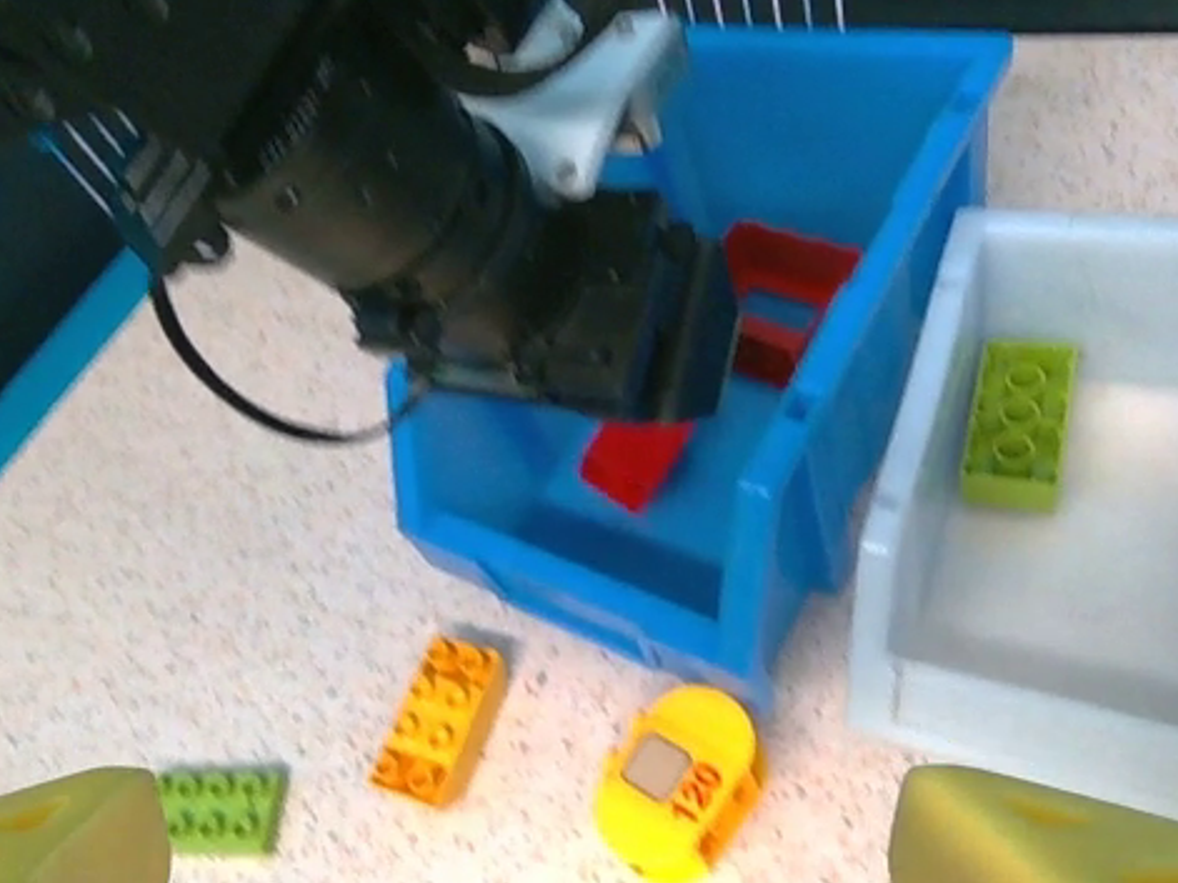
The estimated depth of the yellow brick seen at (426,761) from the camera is 36.5 cm.
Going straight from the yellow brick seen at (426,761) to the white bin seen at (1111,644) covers 24.1 cm.
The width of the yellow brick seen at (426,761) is 3.4 cm.
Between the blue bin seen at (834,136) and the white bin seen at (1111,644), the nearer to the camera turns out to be the white bin.
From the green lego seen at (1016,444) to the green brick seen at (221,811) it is 33.8 cm.
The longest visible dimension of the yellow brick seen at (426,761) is 6.0 cm.
